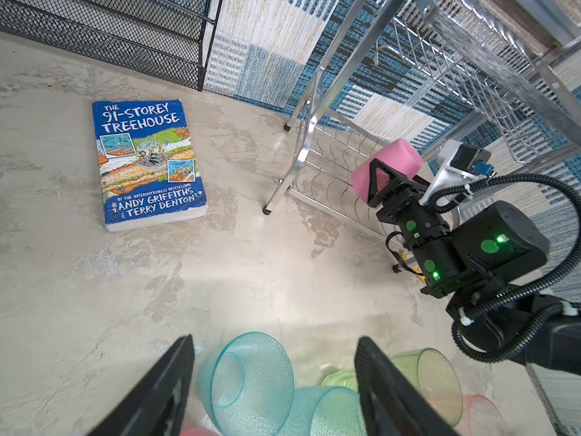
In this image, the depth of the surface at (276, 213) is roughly 17.9 in.
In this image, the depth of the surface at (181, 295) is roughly 12.5 in.
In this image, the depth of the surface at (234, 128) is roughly 19.4 in.
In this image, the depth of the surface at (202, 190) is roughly 14.0 in.
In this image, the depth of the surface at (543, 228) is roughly 25.3 in.
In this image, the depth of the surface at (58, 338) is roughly 9.6 in.
